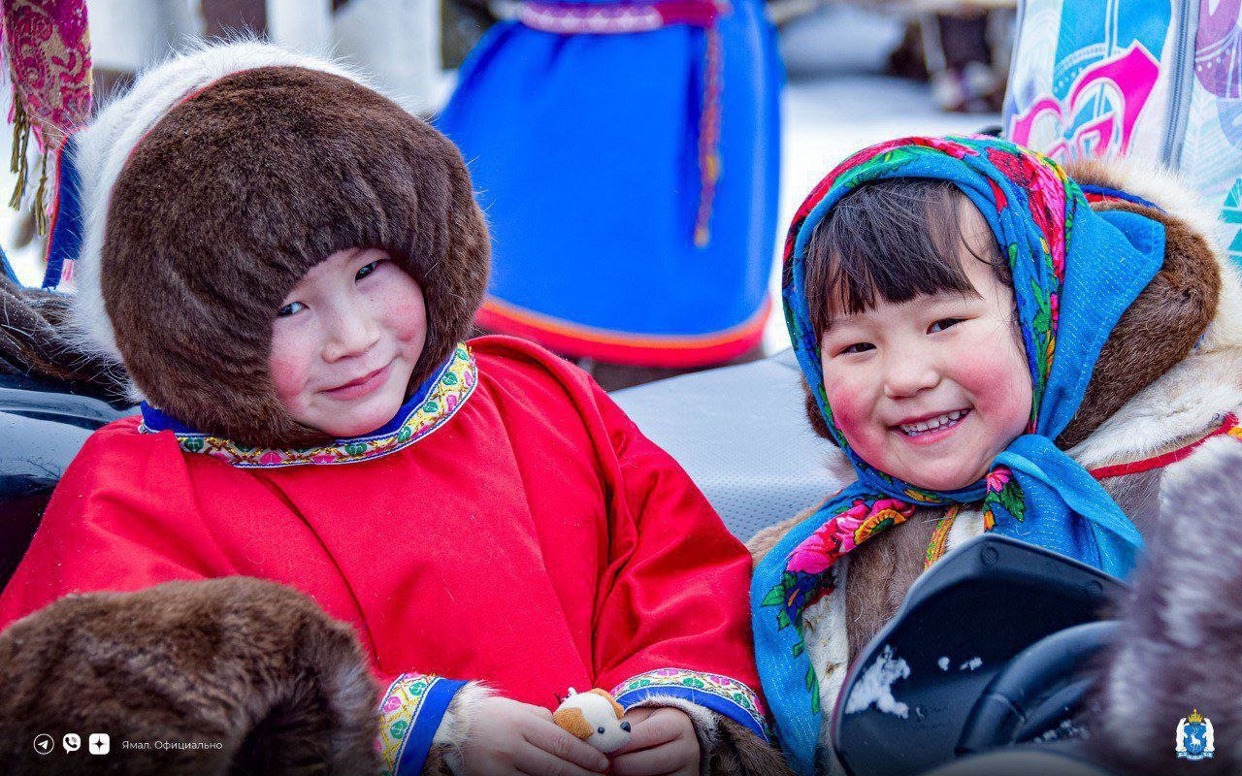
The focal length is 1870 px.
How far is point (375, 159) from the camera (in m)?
1.154
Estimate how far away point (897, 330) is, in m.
1.166
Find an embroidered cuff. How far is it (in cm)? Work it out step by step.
Position in the image: (700, 695)
Edge pixels: (626, 679), (766, 713)
Size in pixels = √((766 - 626)² + (713 - 679)²) = 144 px
Actual size ≈ 9.0 cm
Distance from the camera = focal length × actual size / size in pixels = 1870 × 9.0 / 144 = 116.9 cm
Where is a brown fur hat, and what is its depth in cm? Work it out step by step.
Position in the image: (262, 226)
Edge pixels: (83, 327), (441, 137)
Size in pixels = √((441 - 83)² + (327 - 137)²) = 405 px
Actual size ≈ 24.6 cm
Distance from the camera = focal length × actual size / size in pixels = 1870 × 24.6 / 405 = 113.6 cm
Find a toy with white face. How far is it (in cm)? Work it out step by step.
Position in the image: (594, 719)
Edge pixels: (562, 701), (629, 740)
Size in pixels = √((629 - 562)² + (740 - 701)²) = 78 px
Actual size ≈ 4.7 cm
Distance from the camera = focal length × actual size / size in pixels = 1870 × 4.7 / 78 = 112.7 cm
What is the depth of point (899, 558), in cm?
119.5
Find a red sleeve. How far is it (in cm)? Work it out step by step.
Position in the image: (650, 553)
Edge pixels: (523, 340), (762, 735)
Size in pixels = √((762 - 523)² + (735 - 340)²) = 462 px
Actual size ≈ 31.1 cm
Distance from the camera = focal length × actual size / size in pixels = 1870 × 31.1 / 462 = 125.9 cm
